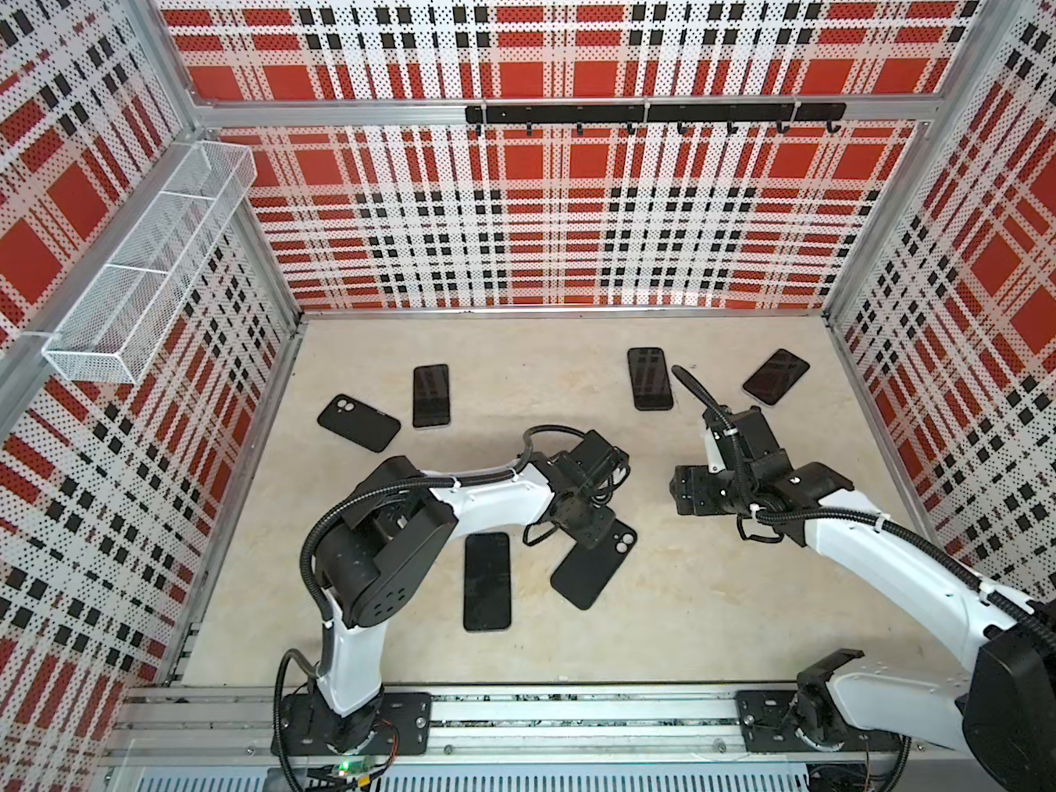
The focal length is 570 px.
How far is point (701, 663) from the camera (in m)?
0.801
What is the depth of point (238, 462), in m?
1.058
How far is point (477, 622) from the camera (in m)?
0.825
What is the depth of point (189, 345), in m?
0.924
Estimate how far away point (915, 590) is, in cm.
48.3
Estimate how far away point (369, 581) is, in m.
0.486
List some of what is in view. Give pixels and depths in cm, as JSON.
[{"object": "black phone case", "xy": [350, 417], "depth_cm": 106.7}, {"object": "black phone far left upright", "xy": [432, 396], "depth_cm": 121.8}, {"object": "black phone", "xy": [779, 374], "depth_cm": 115.7}, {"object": "black hook rail", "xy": [477, 115], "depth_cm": 89.5}, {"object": "aluminium front rail", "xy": [201, 722], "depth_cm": 76.4}]
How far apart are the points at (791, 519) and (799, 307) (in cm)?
78.8
